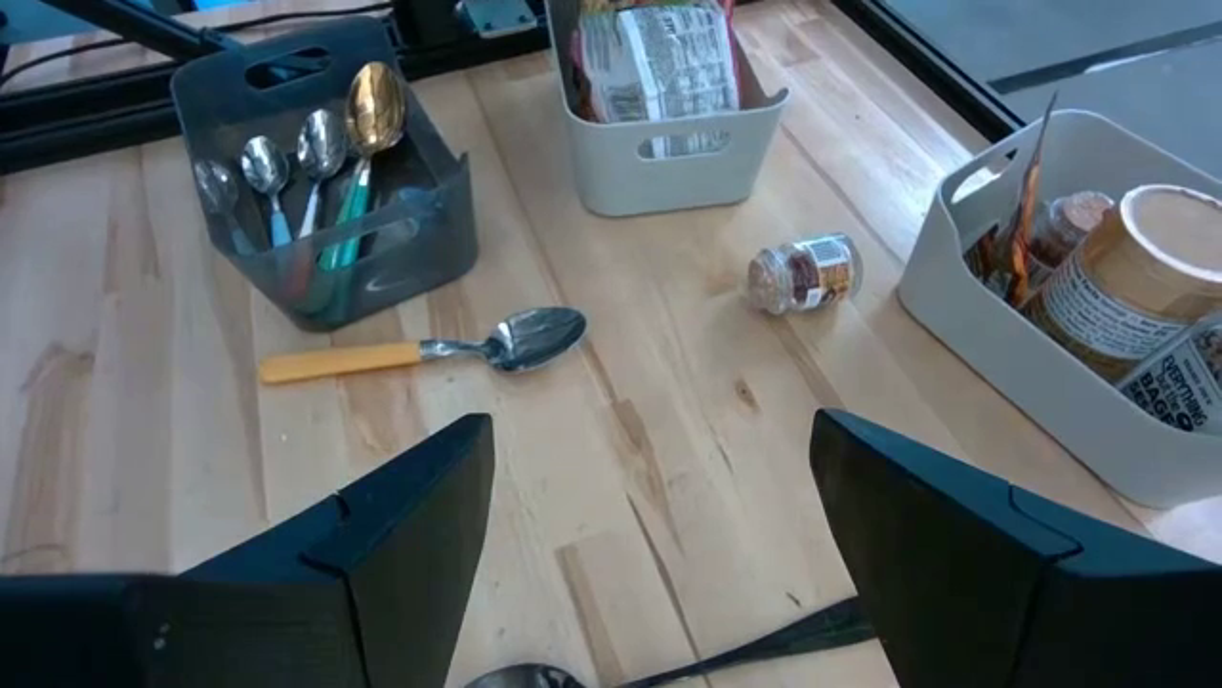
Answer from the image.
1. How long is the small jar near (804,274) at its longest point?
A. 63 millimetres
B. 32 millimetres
A
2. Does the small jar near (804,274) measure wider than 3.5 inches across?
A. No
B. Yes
A
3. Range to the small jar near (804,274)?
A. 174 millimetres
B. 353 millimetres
B
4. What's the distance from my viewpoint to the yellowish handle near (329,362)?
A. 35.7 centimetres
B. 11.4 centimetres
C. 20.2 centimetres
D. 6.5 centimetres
A
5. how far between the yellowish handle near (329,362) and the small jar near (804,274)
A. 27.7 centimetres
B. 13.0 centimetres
A
